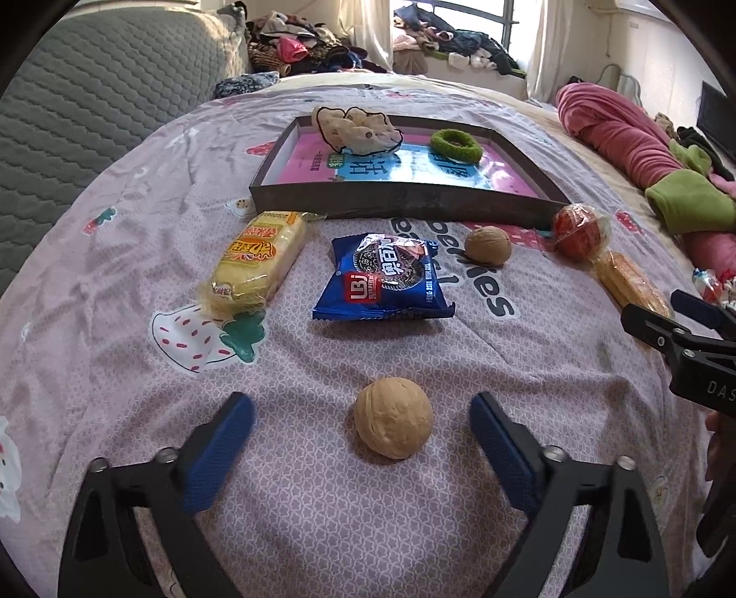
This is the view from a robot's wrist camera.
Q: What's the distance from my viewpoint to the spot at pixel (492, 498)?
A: The spot at pixel (492, 498) sits about 0.090 m away.
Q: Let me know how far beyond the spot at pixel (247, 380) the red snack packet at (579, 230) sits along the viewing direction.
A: 0.047 m.
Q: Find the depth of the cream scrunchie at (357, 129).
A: Its depth is about 0.271 m.
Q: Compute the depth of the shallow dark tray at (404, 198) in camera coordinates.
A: Close to 0.216 m.
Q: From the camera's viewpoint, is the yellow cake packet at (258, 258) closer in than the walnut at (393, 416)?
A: No
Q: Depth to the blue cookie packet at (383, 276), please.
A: 0.151 m or so.
